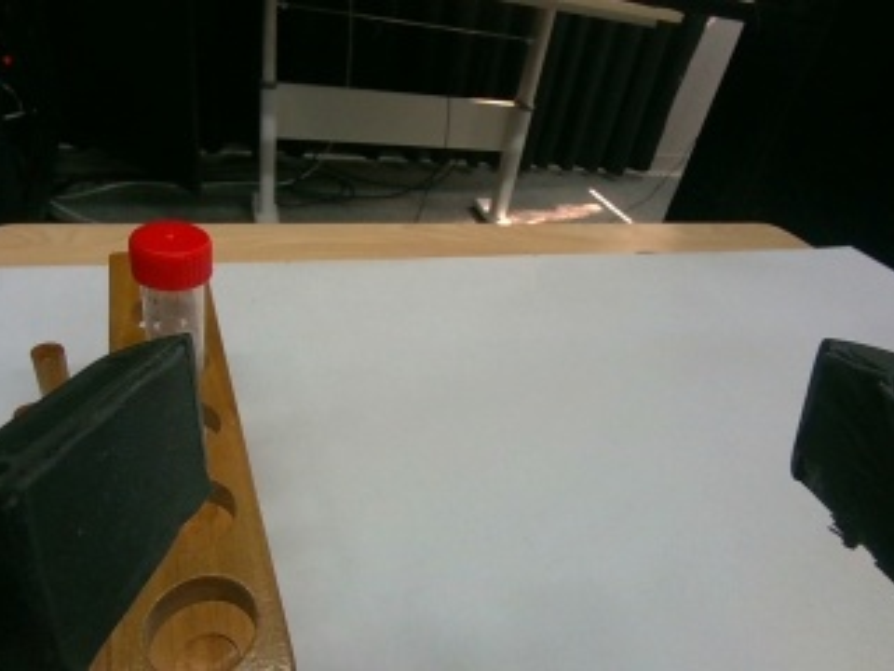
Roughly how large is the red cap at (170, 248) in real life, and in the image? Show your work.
True span ≈ 1.9 cm
Edge pixels: (170, 222), (170, 289)
Span in the image = 289 - 222 = 67 px
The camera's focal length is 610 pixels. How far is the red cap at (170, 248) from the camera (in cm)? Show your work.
Depth = focal length · true span / span in the image = 610 · 1.9 / 67 = 17.3 cm
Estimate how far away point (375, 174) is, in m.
2.185
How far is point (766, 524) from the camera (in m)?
0.299
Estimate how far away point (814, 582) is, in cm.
27.5
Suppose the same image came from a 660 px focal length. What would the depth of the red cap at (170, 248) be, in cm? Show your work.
Depth = focal length · true span / span in the image = 660 · 1.9 / 67 = 18.7 cm
